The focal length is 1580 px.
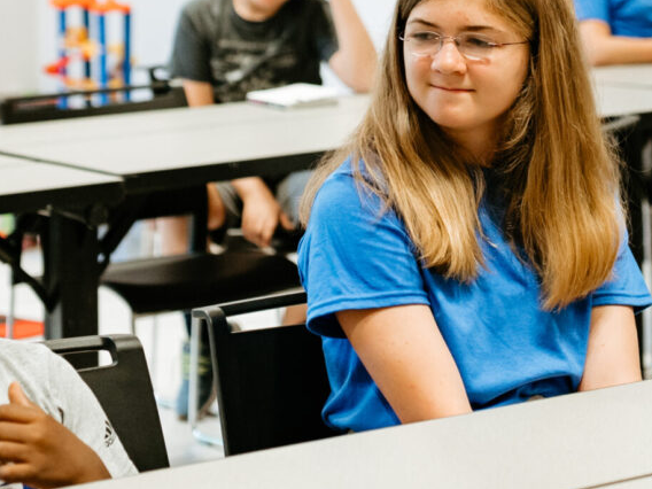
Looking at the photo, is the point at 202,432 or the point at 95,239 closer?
the point at 95,239

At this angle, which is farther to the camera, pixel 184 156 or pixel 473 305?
pixel 184 156

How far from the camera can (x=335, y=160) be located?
1860 millimetres

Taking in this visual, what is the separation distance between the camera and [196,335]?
3.02 m

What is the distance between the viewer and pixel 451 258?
171 centimetres

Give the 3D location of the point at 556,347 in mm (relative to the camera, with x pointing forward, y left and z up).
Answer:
(1763, -257, -115)

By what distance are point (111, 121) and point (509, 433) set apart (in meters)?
2.28

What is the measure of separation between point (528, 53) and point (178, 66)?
8.17ft

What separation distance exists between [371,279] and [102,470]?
390 millimetres

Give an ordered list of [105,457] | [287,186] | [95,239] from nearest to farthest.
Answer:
[105,457] → [95,239] → [287,186]

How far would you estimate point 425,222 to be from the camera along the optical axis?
170 cm

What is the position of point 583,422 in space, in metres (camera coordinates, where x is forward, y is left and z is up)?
(1.44, -0.23, -0.16)

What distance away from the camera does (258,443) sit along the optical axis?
1.81 meters

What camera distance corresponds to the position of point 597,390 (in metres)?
1.53

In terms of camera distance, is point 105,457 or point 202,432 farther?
point 202,432

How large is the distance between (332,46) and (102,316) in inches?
48.9

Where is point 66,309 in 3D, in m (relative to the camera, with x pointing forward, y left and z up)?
(2.86, 0.47, -0.12)

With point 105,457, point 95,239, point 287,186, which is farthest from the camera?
point 287,186

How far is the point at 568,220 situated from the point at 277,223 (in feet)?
6.48

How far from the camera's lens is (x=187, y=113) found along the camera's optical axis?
3.66 metres

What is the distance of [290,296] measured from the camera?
6.11 ft

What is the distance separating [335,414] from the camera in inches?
70.6

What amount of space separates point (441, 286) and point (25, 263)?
14.0ft
